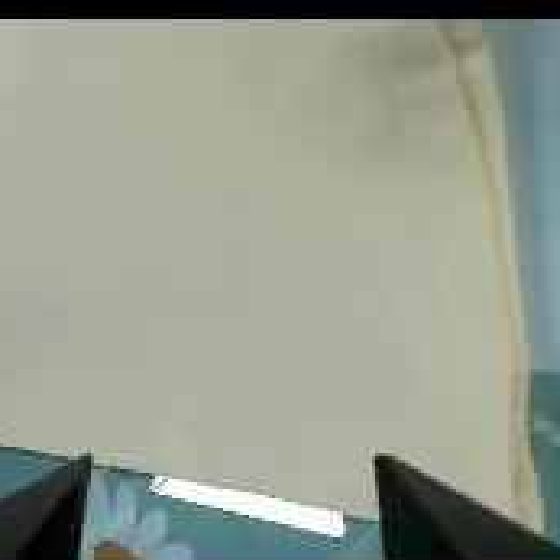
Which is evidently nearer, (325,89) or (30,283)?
(325,89)

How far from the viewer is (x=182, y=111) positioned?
10.52 inches

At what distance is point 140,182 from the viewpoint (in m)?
0.289

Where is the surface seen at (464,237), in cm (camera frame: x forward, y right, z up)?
(22.6, 5.4, 1.2)

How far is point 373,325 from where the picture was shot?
0.827 feet

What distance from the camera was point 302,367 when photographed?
0.274 m

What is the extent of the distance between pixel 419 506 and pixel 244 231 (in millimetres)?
132

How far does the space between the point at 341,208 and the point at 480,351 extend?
6.3 centimetres

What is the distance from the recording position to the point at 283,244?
261 millimetres

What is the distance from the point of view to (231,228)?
0.891ft

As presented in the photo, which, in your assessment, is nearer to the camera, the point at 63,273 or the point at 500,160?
the point at 500,160

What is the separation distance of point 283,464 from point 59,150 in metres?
0.159

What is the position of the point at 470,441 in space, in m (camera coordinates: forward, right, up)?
(0.246, 0.063, -0.053)

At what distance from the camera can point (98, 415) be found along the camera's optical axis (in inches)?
13.78

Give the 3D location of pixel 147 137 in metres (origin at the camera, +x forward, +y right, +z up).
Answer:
(0.280, -0.050, 0.053)

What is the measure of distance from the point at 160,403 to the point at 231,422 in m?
0.039

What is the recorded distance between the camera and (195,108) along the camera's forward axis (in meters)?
0.261

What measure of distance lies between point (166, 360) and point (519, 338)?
14.8 cm

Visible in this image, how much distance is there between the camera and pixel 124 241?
0.301 m

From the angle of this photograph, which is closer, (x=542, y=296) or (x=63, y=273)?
(x=542, y=296)

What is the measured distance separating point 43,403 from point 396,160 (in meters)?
0.233
